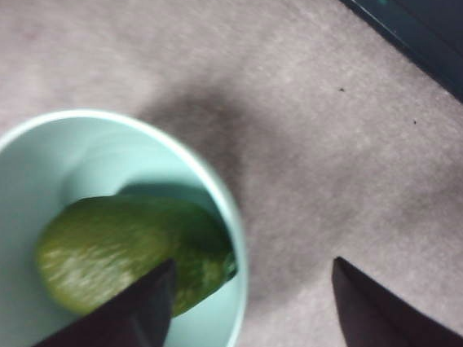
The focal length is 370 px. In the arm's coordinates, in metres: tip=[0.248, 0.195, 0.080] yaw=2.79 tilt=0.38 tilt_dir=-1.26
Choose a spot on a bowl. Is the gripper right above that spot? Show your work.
Bowl: pixel (35, 151)
Spot straight below the gripper: (281, 234)
Error right in the picture ≈ -0.092 m
Error up in the picture ≈ 0.038 m
Picture right, in the arm's axes = (cos(yaw), sin(yaw)) = (cos(2.79), sin(2.79)) = (-0.939, 0.344)
Picture up, in the arm's axes = (-sin(yaw), cos(yaw)) = (-0.344, -0.939)
Move = error right · picture right + error up · picture up = -0.092 · (-0.939, 0.344) + 0.038 · (-0.344, -0.939) = (0.073, -0.067) m
Goal = tip + move = (0.248, 0.195) + (0.073, -0.067) = (0.321, 0.128) m
Distance to move = √(0.073² + (-0.067)²) = 0.099 m
Lined up (within 0.02 m)? 0.099 ≥ 0.02, so no
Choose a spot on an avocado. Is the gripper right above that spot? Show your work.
Avocado: pixel (108, 249)
Spot straight below the gripper: (281, 234)
Error right in the picture ≈ -0.058 m
Error up in the picture ≈ 0.002 m
Picture right, in the arm's axes = (cos(yaw), sin(yaw)) = (cos(2.79), sin(2.79)) = (-0.939, 0.344)
Picture up, in the arm's axes = (-sin(yaw), cos(yaw)) = (-0.344, -0.939)
Move = error right · picture right + error up · picture up = -0.058 · (-0.939, 0.344) + 0.002 · (-0.344, -0.939) = (0.054, -0.022) m
Goal = tip + move = (0.248, 0.195) + (0.054, -0.022) = (0.302, 0.173) m
Distance to move = √(0.054² + (-0.022)²) = 0.058 m
Lined up (within 0.02 m)? 0.058 ≥ 0.02, so no
